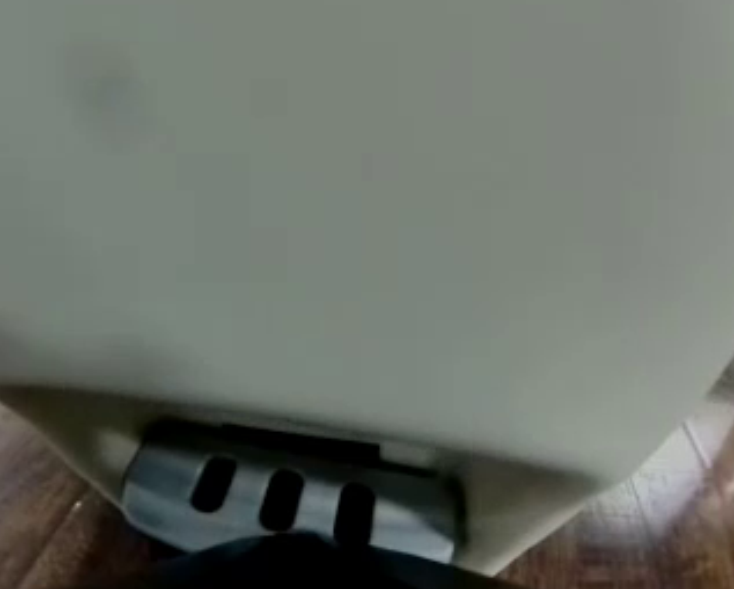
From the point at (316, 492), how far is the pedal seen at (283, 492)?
~10 millimeters
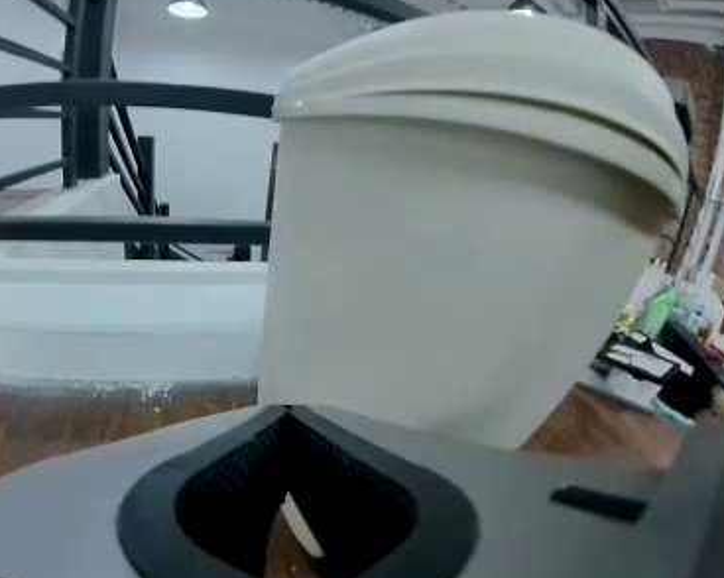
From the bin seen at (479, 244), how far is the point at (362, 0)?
~415 millimeters
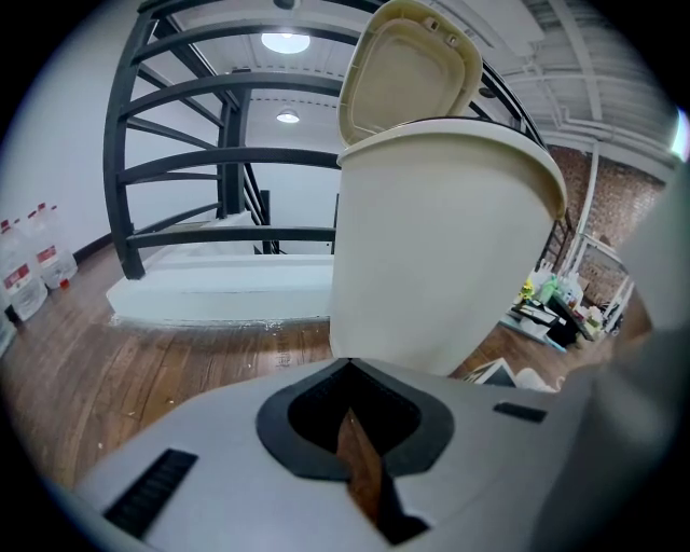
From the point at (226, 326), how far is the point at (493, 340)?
~736 millimeters
